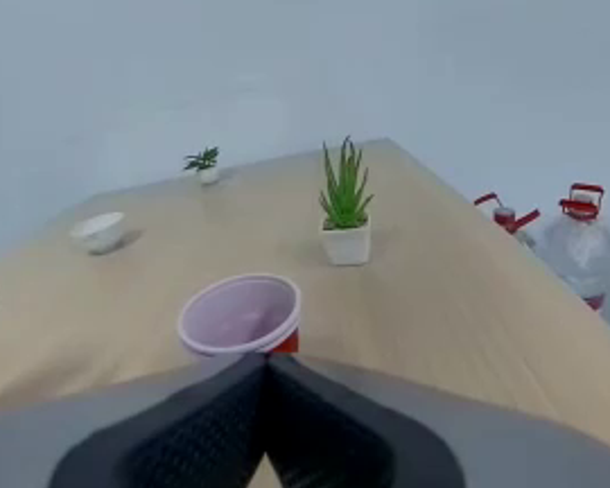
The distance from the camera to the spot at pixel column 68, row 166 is 42 inches.
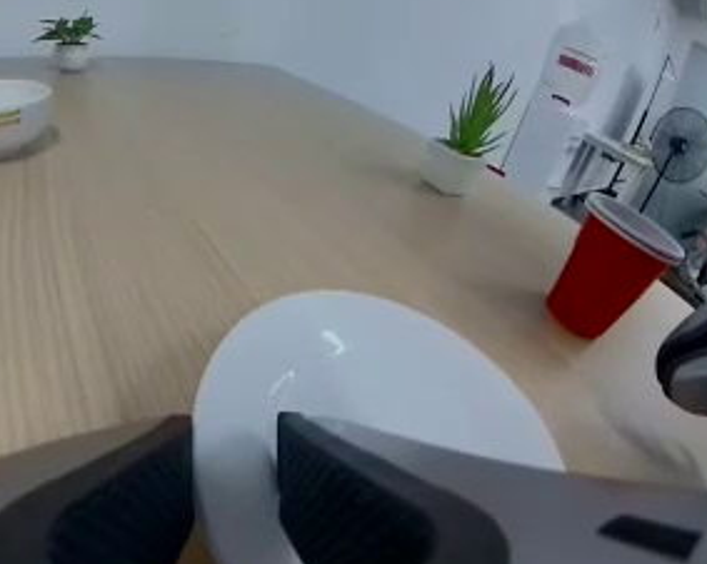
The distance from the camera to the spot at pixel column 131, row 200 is 8 inches.
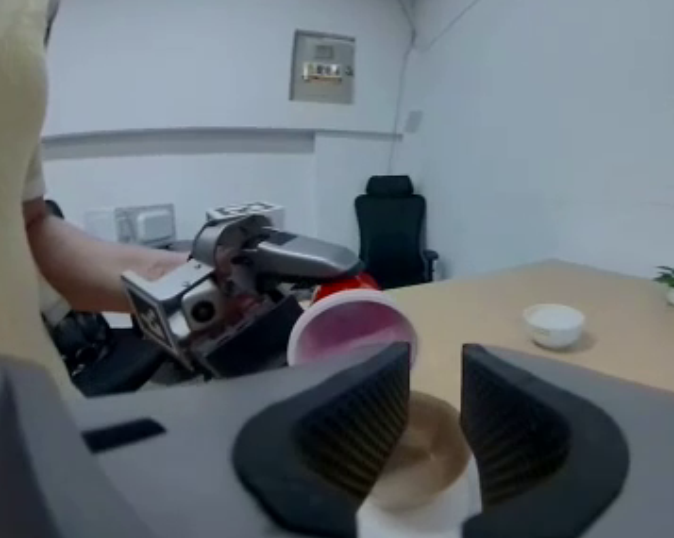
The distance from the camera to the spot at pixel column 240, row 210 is 11 inches.
